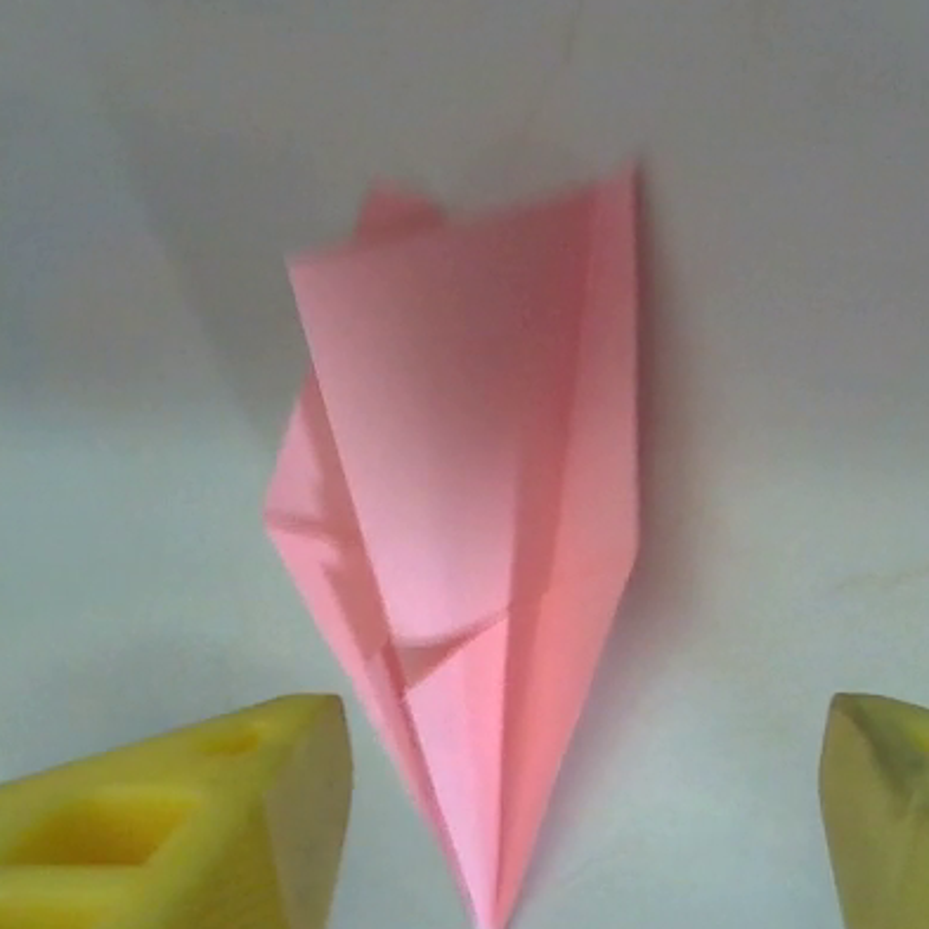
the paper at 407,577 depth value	22.1 cm.
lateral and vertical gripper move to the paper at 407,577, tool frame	4.2 cm to the left / 6.2 cm down.
